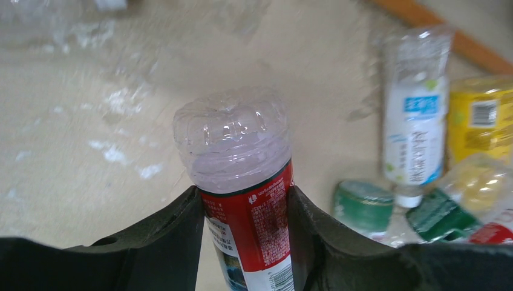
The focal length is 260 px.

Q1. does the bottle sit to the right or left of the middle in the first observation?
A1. Right

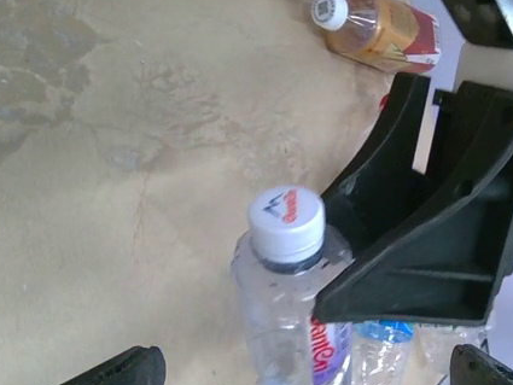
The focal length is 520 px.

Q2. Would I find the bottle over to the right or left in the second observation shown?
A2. Right

